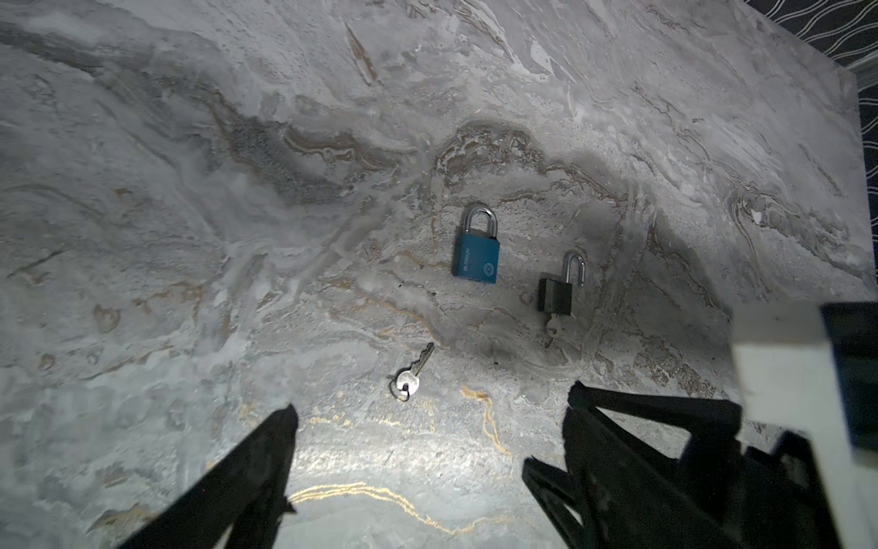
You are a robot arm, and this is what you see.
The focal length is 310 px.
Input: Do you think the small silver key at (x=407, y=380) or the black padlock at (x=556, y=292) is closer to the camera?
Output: The small silver key.
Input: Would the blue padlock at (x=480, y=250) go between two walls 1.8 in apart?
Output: Yes.
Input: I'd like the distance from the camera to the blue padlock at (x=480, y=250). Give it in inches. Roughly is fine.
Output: 10 in.
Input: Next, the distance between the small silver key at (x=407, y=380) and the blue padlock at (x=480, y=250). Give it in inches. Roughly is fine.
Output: 4 in.
